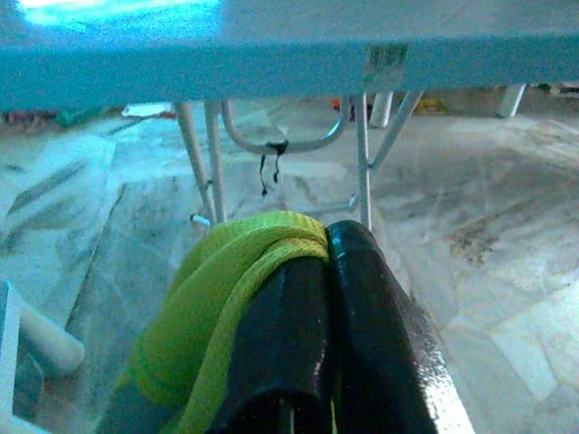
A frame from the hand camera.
Measured in 3D, the distance from point x=439, y=254 to point x=402, y=67 is 89.0 cm.
From the camera's viewpoint, the farther of point x=439, y=254 and point x=386, y=86 is point x=439, y=254.
From the camera's viewpoint, the closer of point x=283, y=88 and point x=31, y=314 is point x=283, y=88.
